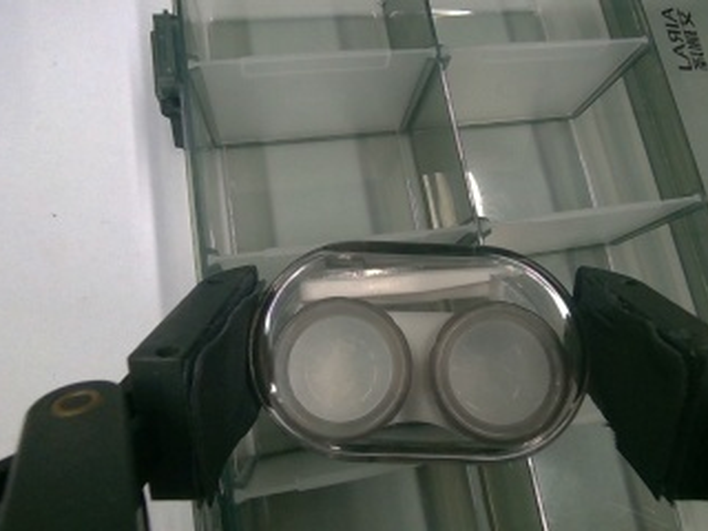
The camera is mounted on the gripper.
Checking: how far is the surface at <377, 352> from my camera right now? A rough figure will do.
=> Maybe 8 cm.
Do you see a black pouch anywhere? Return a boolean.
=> False
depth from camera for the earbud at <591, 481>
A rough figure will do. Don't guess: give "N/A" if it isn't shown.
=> N/A
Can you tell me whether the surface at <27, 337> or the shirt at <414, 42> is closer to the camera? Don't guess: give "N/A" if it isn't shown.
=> N/A
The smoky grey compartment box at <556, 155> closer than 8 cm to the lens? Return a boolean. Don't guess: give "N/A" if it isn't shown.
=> False
